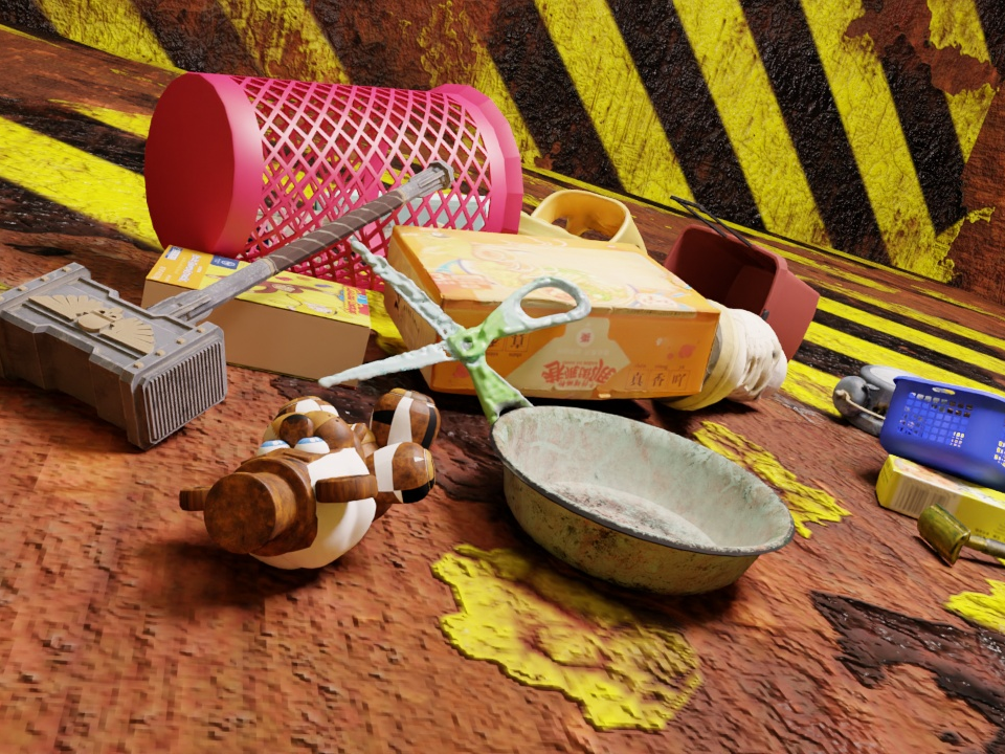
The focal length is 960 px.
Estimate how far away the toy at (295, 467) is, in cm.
38.1
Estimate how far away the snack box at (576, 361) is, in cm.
66.8
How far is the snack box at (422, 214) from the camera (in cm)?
95.6
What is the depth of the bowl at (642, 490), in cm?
48.4
